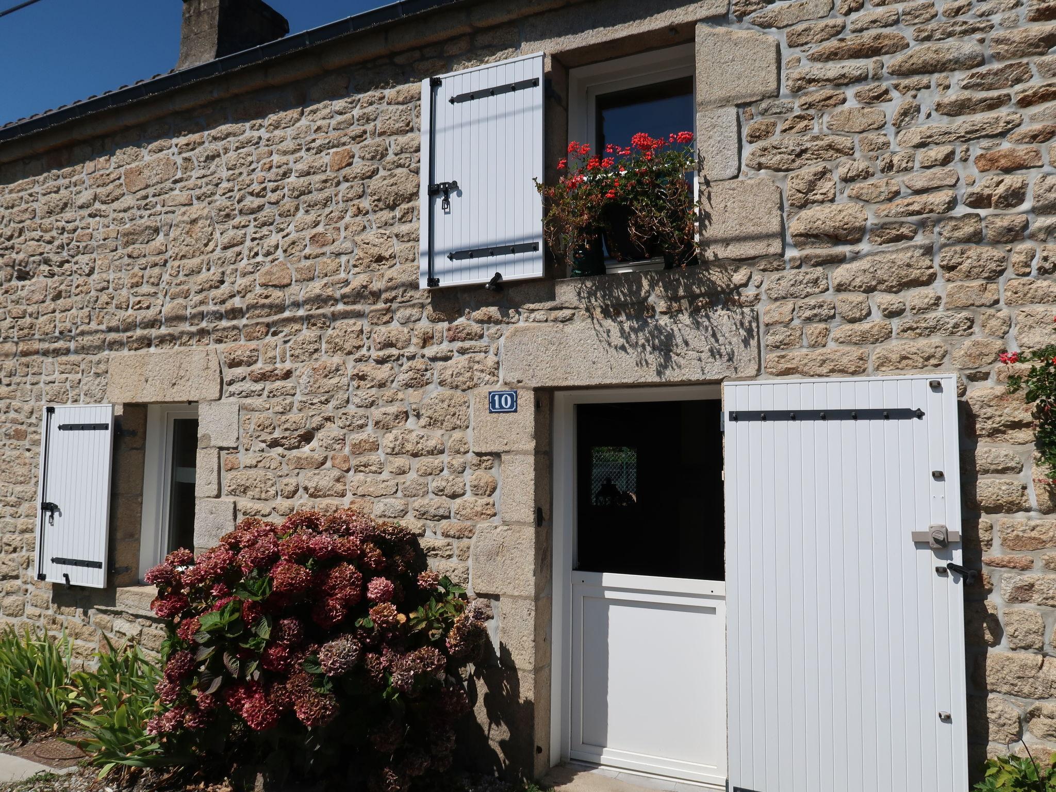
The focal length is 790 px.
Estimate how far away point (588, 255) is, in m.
4.031
